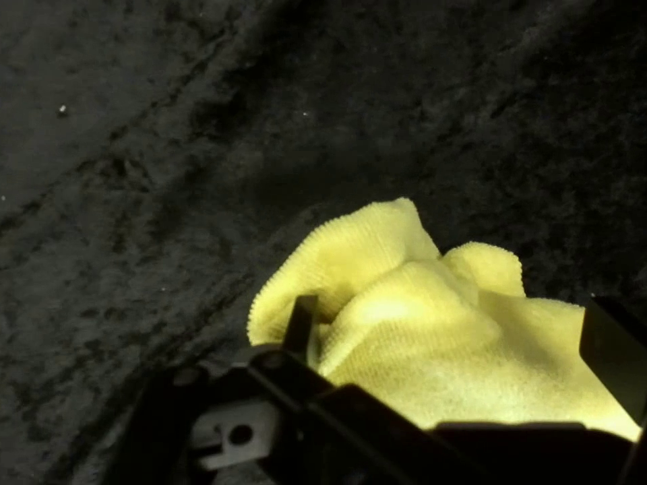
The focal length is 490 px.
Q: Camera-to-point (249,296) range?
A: About 233 mm.
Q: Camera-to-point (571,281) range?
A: About 226 mm.
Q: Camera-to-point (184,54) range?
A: About 205 mm.
